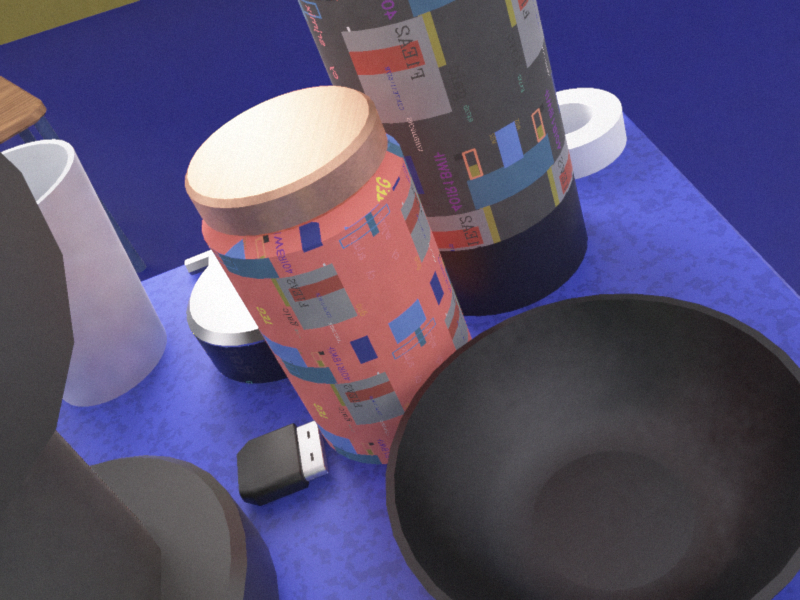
**Question:** Which has the larger distance to the camera, the jar at (330, 258) or pixel (137, 513)?
**Answer:** pixel (137, 513)

**Question:** Could you tell me how far apart pixel (137, 513) and the plug at (280, 463) really are? Roughly is fine.
**Answer:** approximately 2 inches

**Question:** Give me the direct distance from the jar at (330, 258) to the bowl at (603, 458). Roughly is fine.
**Answer:** approximately 5 inches

**Question:** What depth would a depth sensor at the camera report for the bowl at (603, 458)? Roughly is fine.
**Answer:** approximately 11 inches

**Question:** Let me check the distance from pixel (346, 264) to pixel (760, 505). Roughly is fine.
**Answer:** approximately 6 inches

**Question:** Between the plug at (280, 463) and pixel (772, 253), what's closest to the camera?
**Answer:** the plug at (280, 463)

**Question:** Hey, which is nearer the camera, pixel (390, 117) or pixel (760, 505)?
**Answer:** pixel (760, 505)

**Question:** How much distance lies between pixel (772, 253) and pixel (390, 117), point to point? Roughly is fine.
**Answer:** approximately 48 inches

